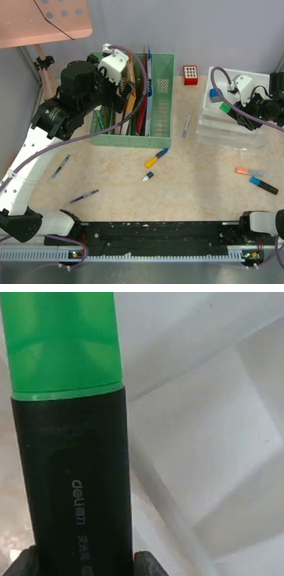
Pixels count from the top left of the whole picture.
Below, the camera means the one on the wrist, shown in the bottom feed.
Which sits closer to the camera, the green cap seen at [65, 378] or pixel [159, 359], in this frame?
The green cap seen at [65, 378] sits closer.
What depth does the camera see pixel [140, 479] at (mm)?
Around 180 millimeters.
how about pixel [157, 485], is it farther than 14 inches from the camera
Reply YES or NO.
NO.
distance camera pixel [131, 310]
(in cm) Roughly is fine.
Looks like 18 centimeters.
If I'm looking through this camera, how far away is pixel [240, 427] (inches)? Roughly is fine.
Depth: 8 inches.
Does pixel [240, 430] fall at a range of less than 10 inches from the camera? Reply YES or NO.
YES.
